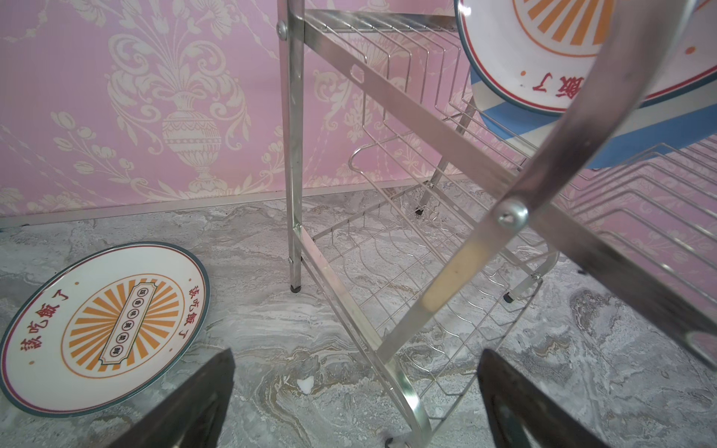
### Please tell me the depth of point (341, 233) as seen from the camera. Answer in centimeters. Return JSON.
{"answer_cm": 48.9}

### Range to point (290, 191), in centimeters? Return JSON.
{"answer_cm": 25.2}

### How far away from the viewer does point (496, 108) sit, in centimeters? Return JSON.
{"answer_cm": 24.0}

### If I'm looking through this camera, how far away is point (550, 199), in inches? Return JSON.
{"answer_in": 3.2}

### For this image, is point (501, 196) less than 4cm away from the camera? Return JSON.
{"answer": false}

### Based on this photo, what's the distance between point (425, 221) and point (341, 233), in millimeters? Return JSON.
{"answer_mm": 192}

